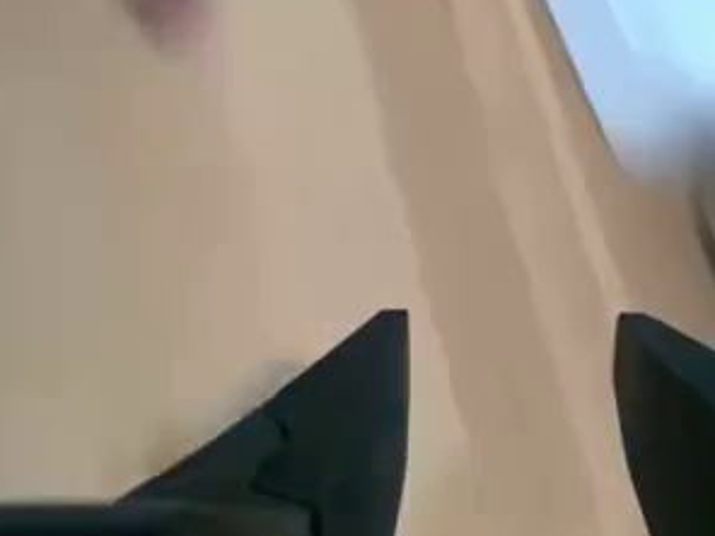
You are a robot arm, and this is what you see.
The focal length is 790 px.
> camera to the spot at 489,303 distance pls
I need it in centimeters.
I'd estimate 34.7 cm.
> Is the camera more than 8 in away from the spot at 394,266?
Yes.
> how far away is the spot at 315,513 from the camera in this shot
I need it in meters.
Somewhere near 0.060 m.
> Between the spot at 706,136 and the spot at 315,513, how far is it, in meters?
Close to 0.362 m.
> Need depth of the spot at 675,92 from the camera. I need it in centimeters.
About 33.1 cm.
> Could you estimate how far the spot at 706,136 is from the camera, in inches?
Around 14.4 in.
